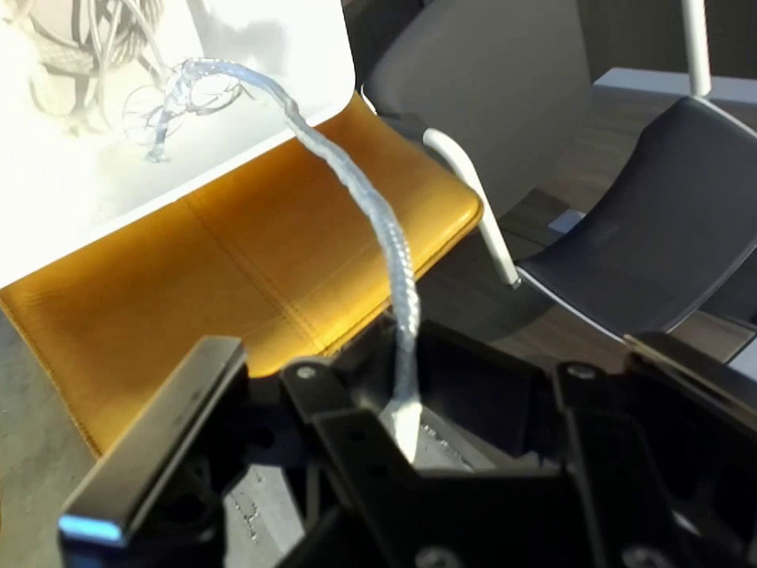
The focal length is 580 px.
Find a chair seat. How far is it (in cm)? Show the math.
Location: (695, 202)
Endpoints: (582, 315), (753, 131)
Size in the image = √((753 - 582)² + (315 - 131)²) = 251 px
Actual size ≈ 41.9 cm
Distance from the camera = focal length · actual size / size in the image = 580 · 41.9 / 251 = 96.8 cm
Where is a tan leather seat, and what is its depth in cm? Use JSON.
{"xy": [250, 263], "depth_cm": 49.1}
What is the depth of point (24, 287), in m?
0.53
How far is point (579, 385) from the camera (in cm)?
11.6
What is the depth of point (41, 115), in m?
0.51
